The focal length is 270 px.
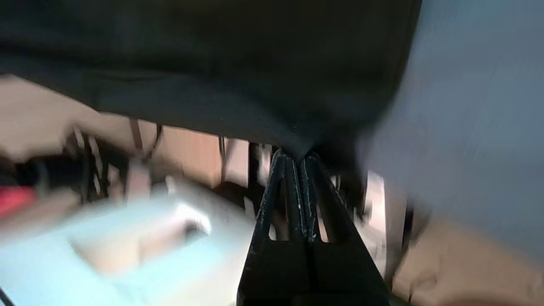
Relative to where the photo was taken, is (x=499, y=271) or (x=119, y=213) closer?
(x=119, y=213)

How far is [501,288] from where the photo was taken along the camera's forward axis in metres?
0.82

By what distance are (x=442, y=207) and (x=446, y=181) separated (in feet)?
0.09

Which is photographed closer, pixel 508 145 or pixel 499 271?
pixel 508 145

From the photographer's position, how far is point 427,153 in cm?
17.0

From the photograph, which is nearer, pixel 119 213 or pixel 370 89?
pixel 370 89

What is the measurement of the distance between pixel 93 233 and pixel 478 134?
340 millimetres

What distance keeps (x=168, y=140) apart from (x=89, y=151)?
37.76 inches

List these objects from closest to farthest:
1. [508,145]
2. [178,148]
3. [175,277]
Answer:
1. [508,145]
2. [175,277]
3. [178,148]

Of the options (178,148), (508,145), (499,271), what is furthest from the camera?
(178,148)

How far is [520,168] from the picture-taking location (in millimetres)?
143

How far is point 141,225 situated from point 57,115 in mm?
1097

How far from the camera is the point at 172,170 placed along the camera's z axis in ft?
1.47

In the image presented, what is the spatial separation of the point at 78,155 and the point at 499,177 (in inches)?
23.63

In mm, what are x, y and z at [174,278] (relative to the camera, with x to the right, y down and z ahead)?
(-99, 124, 273)

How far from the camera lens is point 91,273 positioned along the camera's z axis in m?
0.24

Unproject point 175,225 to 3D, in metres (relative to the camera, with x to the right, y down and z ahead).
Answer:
(-0.129, 0.093, 0.357)

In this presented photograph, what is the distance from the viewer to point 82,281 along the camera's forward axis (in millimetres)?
231

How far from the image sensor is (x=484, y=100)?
0.14 m

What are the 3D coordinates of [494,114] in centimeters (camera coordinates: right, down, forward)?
(11.0, -2.0, 13.5)

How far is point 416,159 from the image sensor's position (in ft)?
0.58

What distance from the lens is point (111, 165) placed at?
492 millimetres

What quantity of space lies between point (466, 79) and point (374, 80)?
1.73 inches
